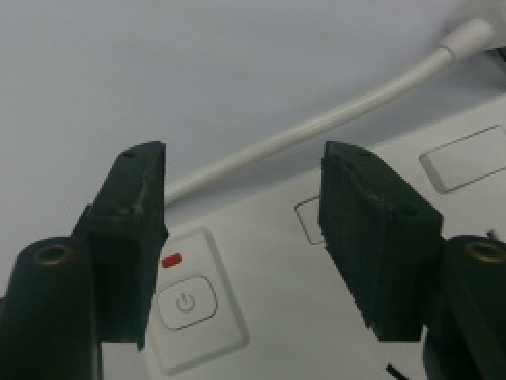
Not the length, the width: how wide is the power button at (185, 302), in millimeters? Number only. 17
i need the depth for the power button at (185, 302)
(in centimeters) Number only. 14.1
